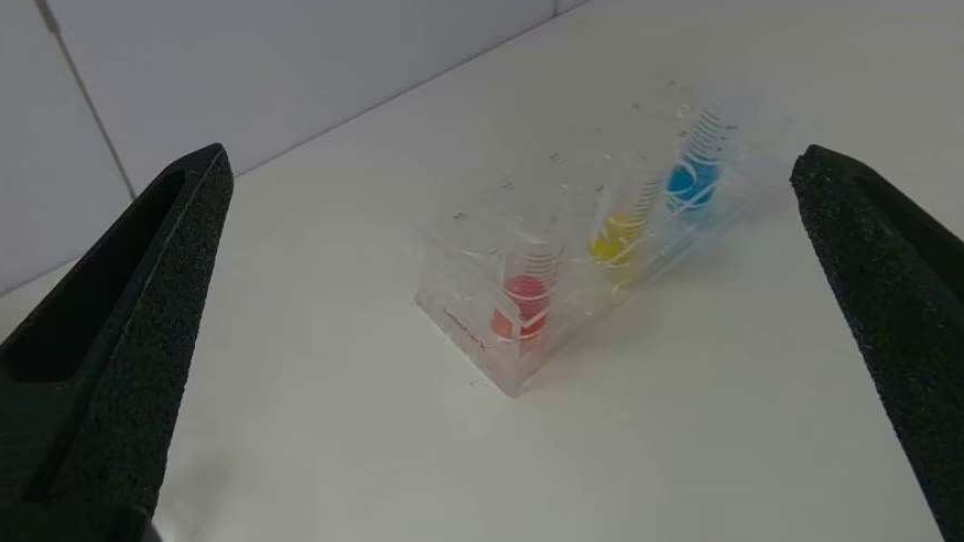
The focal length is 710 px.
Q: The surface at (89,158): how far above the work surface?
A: 6.7 cm
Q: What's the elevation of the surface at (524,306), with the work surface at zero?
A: 6.2 cm
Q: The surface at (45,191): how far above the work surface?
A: 6.0 cm
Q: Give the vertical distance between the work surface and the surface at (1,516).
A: 30.1 cm
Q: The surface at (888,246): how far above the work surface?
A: 28.7 cm
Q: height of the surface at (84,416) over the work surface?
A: 29.6 cm
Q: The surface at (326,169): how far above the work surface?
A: 0.0 cm
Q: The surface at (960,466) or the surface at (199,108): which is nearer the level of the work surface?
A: the surface at (199,108)
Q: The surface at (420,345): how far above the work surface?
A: 0.0 cm
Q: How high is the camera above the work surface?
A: 36.1 cm
